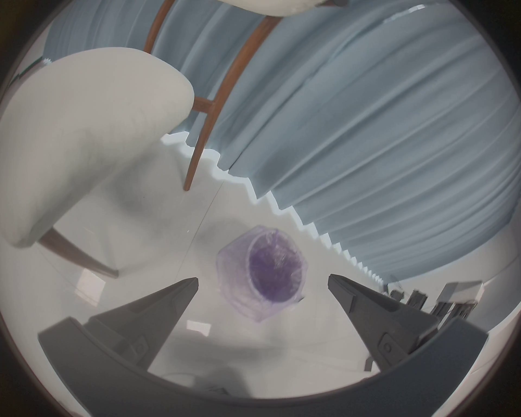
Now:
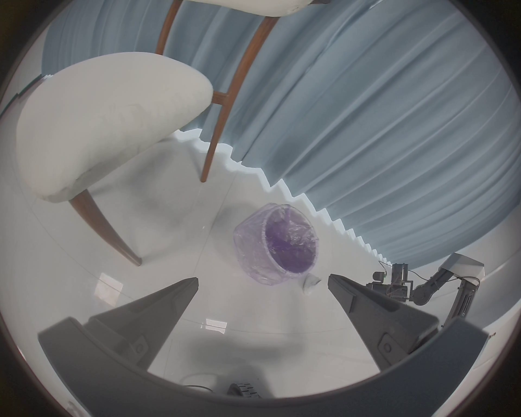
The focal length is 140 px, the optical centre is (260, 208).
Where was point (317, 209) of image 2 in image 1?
[304, 223]
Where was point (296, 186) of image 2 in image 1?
[284, 199]
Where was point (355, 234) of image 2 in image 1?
[341, 248]
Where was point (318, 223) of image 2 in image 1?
[304, 238]
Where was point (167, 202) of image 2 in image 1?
[147, 211]
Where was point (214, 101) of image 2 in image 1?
[198, 109]
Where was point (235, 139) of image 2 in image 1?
[223, 147]
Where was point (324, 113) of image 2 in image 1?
[320, 127]
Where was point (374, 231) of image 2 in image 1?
[362, 246]
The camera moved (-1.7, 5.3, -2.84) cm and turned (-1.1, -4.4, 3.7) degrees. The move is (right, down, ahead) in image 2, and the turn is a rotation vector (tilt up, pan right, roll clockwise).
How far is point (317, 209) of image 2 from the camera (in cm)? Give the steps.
In image 1: (304, 223)
Lens distortion: small
Without the rotation = (304, 223) rotated by (1.1, 4.4, -3.7) degrees = (317, 217)
Parallax in y = 217 − 209 = 8 px, too small to triangulate
Depth by eye ≈ 92.0 cm
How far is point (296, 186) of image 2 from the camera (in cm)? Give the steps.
In image 1: (284, 199)
Lens distortion: small
Without the rotation = (284, 199) rotated by (1.1, 4.4, -3.7) degrees = (295, 194)
Parallax in y = 194 − 186 = 8 px, too small to triangulate
Depth by eye ≈ 82.1 cm
